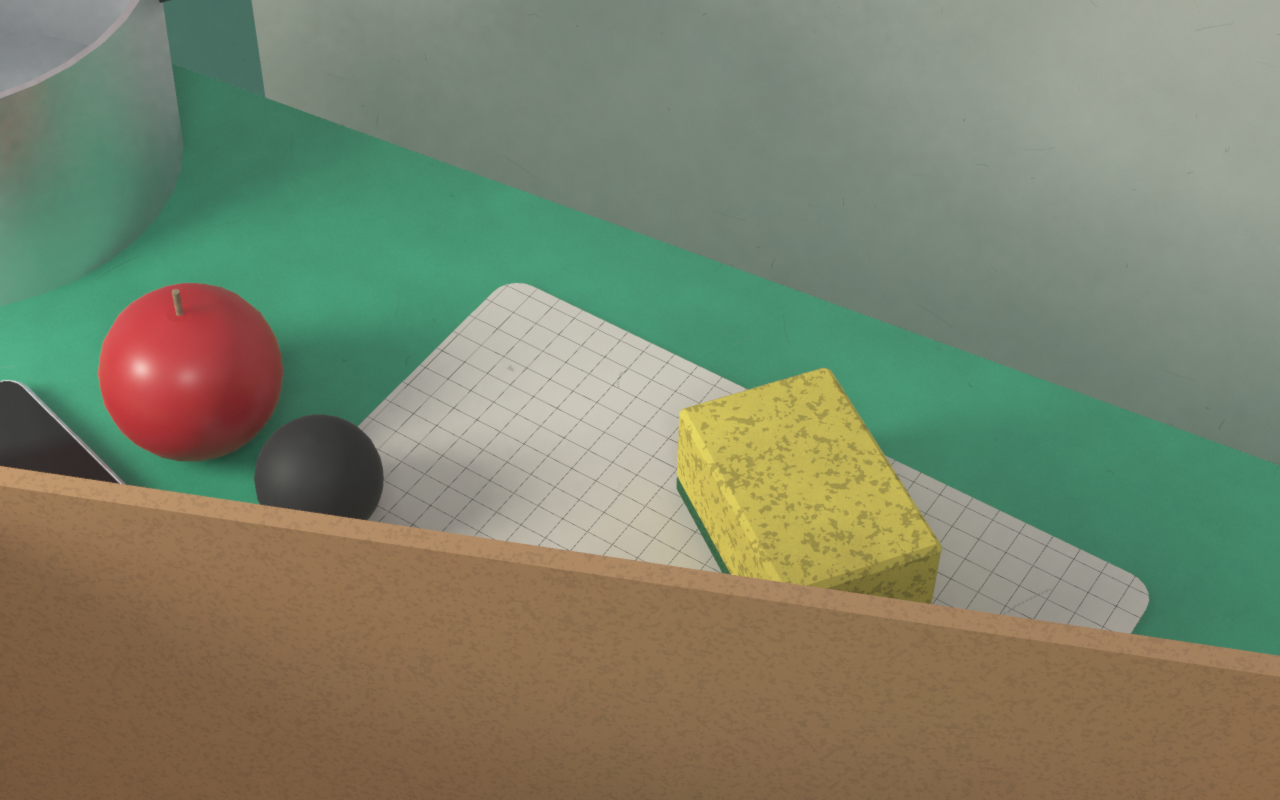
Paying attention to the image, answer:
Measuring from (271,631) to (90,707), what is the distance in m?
0.075

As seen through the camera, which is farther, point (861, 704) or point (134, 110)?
point (134, 110)

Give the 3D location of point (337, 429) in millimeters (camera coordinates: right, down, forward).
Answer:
(-99, 10, 725)

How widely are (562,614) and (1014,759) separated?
11.9cm

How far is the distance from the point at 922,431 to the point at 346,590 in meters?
0.297

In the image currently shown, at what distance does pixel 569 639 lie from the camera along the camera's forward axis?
0.545 meters

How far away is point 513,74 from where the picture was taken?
124.6 cm

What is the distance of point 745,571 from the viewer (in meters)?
0.711

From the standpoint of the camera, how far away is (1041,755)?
1.789 ft

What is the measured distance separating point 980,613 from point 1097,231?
638 mm

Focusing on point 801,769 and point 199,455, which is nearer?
point 801,769

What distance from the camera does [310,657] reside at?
22.46 inches

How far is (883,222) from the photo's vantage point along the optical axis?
1.188 m

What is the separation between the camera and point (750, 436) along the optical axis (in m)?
0.725

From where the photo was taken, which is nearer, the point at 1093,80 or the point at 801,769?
the point at 801,769

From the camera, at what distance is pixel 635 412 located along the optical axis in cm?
78.7

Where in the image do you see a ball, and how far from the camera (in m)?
[320,468], 0.715 m

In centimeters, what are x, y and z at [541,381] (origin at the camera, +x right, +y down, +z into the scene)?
(-3.6, -0.7, 79.7)
